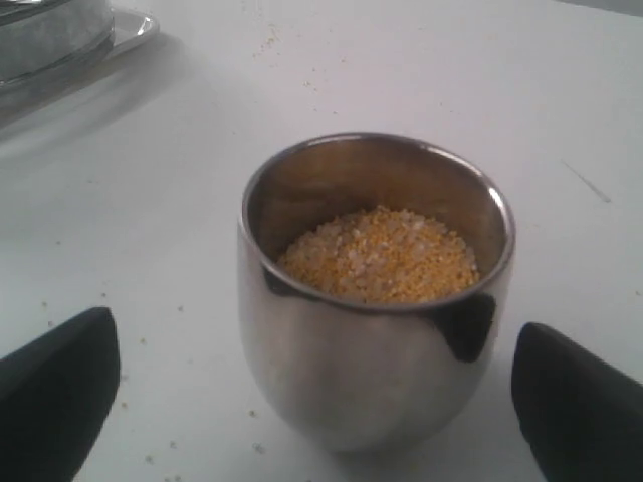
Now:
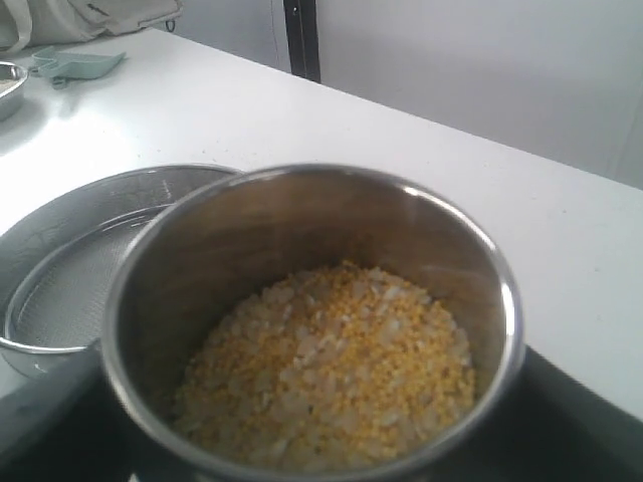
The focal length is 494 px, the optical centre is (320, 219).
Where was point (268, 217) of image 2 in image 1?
moved
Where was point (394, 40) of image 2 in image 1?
out of view
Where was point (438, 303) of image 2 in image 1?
moved
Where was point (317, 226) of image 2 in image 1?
moved
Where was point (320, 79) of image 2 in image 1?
out of view
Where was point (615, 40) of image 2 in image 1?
out of view
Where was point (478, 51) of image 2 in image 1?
out of view
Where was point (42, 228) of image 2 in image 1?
out of view
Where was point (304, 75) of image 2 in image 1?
out of view
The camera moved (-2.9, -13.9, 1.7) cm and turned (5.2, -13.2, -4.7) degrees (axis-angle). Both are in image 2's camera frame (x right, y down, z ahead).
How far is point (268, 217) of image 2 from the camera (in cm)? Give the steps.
Same point in image 1: it moved, so can't triangulate
Depth ~ 11.3 cm
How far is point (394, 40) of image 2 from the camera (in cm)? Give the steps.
Same point in image 1: out of view, so can't triangulate
Depth ~ 103.4 cm
